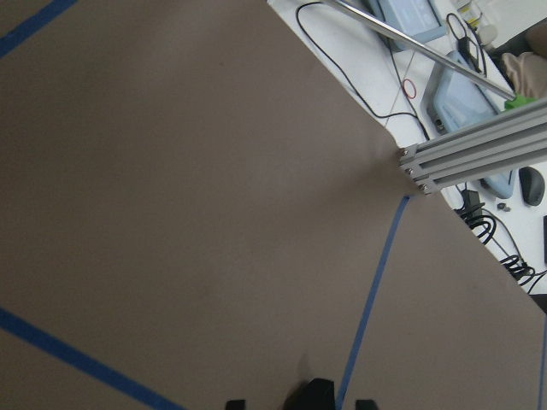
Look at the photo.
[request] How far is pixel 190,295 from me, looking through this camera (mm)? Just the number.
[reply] 318
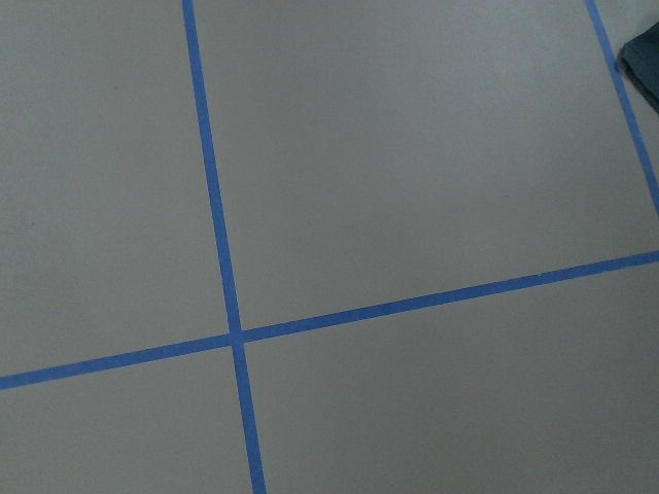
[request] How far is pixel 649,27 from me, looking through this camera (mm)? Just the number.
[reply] 487
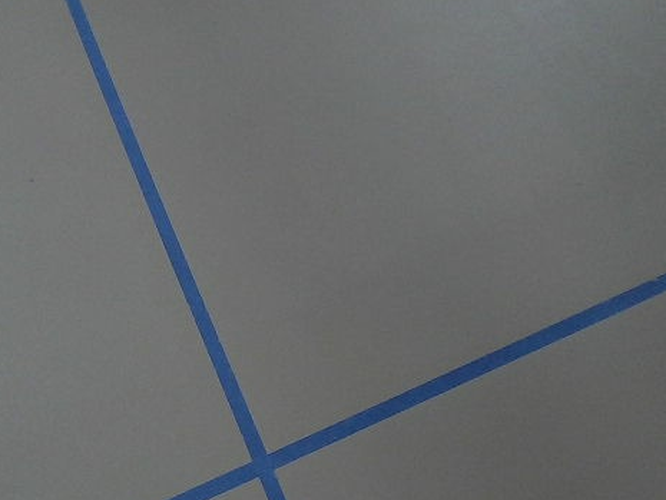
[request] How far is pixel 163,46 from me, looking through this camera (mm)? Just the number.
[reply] 486
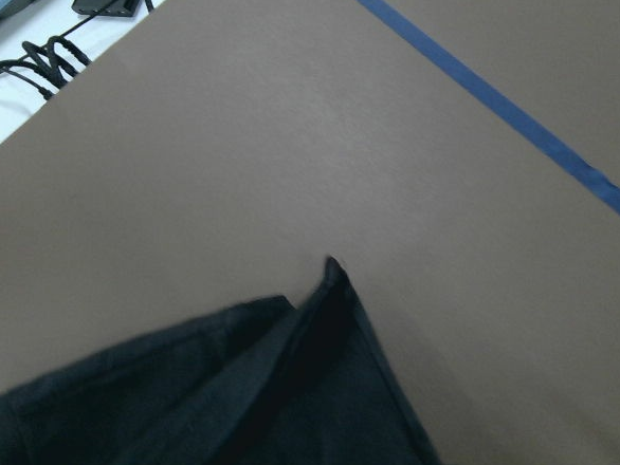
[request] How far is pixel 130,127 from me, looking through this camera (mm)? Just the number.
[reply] 311
